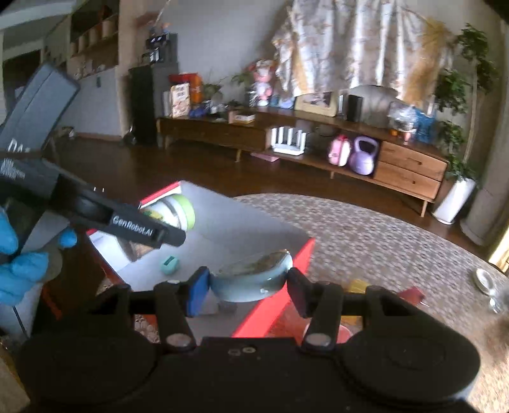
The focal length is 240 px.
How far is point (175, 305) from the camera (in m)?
0.076
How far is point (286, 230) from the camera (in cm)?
33.8
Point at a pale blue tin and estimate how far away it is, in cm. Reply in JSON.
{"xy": [251, 280], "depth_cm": 12.2}
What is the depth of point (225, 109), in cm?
187.0
